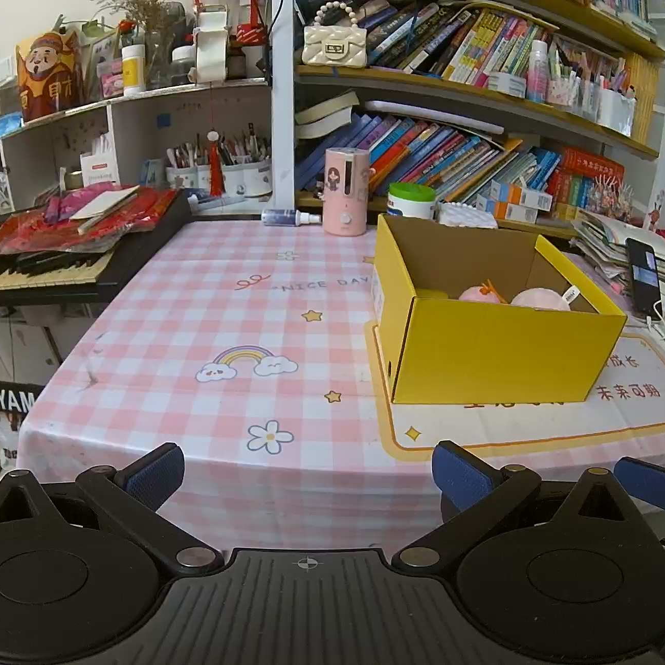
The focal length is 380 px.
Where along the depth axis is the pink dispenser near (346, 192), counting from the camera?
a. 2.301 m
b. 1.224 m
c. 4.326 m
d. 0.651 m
d
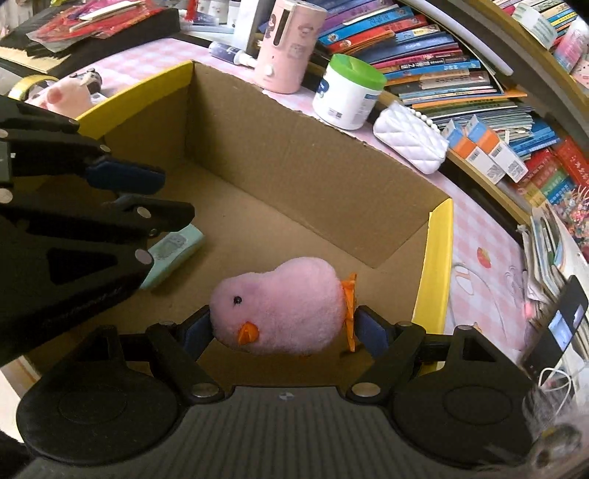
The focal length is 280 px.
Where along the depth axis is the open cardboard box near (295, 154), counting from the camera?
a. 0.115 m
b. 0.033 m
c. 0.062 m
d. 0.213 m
d
